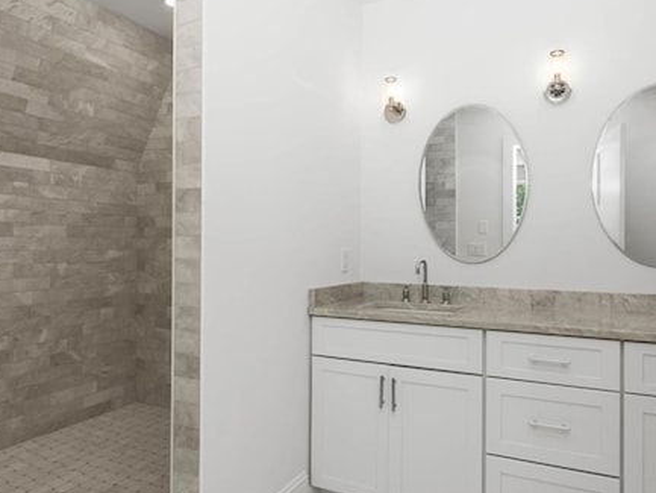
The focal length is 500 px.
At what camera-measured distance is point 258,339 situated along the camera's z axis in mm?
2071

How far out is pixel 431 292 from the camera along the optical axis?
2.76 metres

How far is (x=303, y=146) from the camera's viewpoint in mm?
2380

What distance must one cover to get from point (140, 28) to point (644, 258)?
3.26 m

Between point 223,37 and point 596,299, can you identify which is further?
point 596,299

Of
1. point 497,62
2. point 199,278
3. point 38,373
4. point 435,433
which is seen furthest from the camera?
point 38,373

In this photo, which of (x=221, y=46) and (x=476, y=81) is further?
(x=476, y=81)

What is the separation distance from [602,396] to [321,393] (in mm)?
1206

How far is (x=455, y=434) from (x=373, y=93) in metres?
1.91

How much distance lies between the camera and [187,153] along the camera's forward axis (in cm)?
181

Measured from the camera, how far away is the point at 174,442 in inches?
72.8

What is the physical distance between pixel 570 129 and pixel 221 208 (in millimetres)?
1759

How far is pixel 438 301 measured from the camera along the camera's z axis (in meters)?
2.74

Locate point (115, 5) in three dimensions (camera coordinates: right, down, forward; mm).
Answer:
(-1253, -1431, 3029)

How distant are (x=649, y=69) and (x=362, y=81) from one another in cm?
148

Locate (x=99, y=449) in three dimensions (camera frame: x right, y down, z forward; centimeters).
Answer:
(-137, 122, 310)

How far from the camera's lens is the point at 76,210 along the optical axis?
3509mm

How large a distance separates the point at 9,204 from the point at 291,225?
1.91 m

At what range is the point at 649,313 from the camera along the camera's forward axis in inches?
88.9

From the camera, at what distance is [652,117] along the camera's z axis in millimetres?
2280

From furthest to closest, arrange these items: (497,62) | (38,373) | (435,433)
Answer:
(38,373) → (497,62) → (435,433)

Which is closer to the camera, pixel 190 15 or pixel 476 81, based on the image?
pixel 190 15

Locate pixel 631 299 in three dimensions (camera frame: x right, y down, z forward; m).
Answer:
(1.43, 0.25, 2.30)
